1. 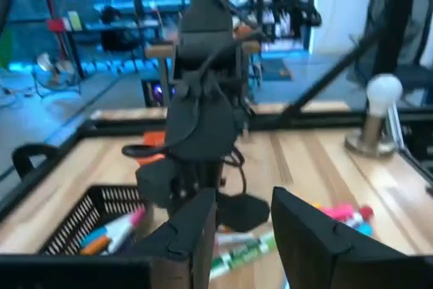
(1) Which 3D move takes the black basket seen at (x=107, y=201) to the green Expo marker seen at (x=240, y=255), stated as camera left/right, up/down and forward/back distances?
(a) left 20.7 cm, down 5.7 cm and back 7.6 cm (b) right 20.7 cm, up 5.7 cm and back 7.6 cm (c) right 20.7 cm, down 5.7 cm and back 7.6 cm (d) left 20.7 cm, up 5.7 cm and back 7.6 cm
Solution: (c)
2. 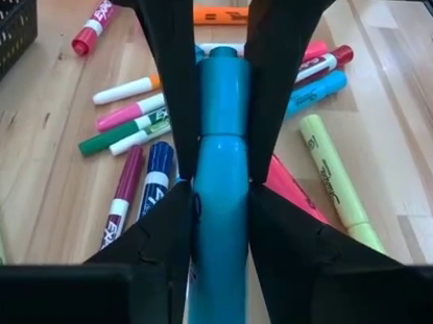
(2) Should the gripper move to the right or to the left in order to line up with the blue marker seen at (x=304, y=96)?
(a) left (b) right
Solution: (b)
